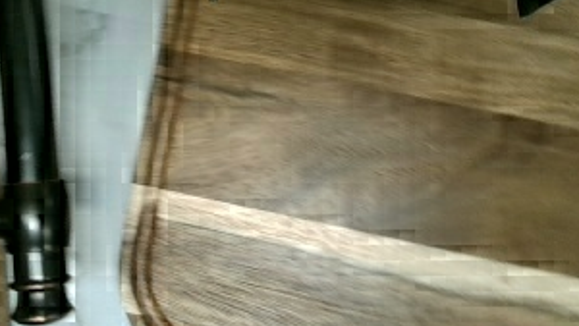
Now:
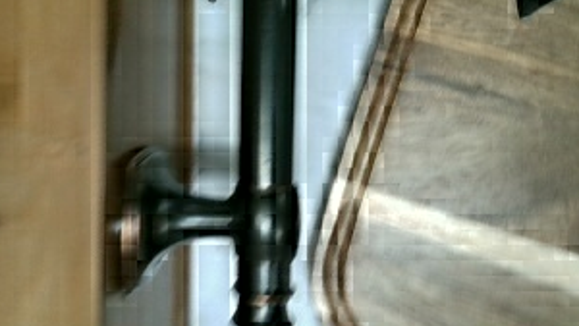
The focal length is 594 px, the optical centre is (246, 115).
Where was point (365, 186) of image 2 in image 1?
[161, 189]
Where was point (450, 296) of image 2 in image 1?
[247, 280]
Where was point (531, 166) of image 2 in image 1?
[300, 153]
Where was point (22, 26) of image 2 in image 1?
out of view
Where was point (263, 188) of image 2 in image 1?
[28, 188]
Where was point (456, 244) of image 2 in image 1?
[245, 231]
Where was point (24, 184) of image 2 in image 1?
out of view
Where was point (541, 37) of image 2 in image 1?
[293, 43]
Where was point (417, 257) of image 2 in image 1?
[213, 249]
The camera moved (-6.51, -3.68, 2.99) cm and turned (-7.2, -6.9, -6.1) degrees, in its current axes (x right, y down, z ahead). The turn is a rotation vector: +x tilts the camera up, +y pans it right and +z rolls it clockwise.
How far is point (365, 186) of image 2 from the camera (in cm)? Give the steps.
Match in image 1: (161, 189)
Lens distortion: small
Corrected for the turn = (161, 189) rotated by (7.2, 6.9, 6.1) degrees = (230, 108)
Parallax in x = 230 − 365 = -135 px
Pixels from centre = 230 − 246 = -16 px
Depth = (focal length × move right − pixels from centre × move ahead) / parallax = (594 × (-6.51) − (-16) × 2.99) / (-135) = (-3866.94 − (-47.84)) / (-135) = -3819.1 / (-135) = 28.3 cm
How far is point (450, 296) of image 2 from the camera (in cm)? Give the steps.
Match in image 1: (247, 280)
Lens distortion: small
Corrected for the turn = (247, 280) rotated by (7.2, 6.9, 6.1) degrees = (305, 206)
Parallax in x = 305 − 450 = -145 px
Pixels from centre = 305 − 246 = 59 px
Depth = (focal length × move right − pixels from centre × move ahead) / parallax = (594 × (-6.51) − 59 × 2.99) / (-145) = (-3866.94 − 176.41) / (-145) = -4043.35 / (-145) = 27.9 cm
